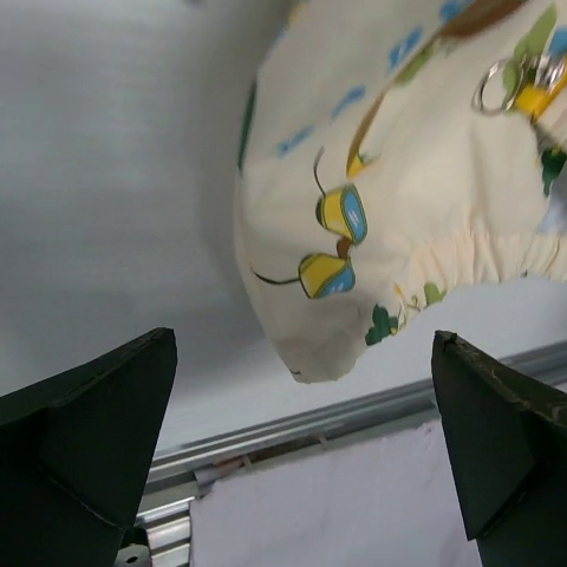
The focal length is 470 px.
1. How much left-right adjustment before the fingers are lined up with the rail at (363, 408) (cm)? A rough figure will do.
Right by 3 centimetres
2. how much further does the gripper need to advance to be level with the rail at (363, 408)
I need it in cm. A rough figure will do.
4 centimetres
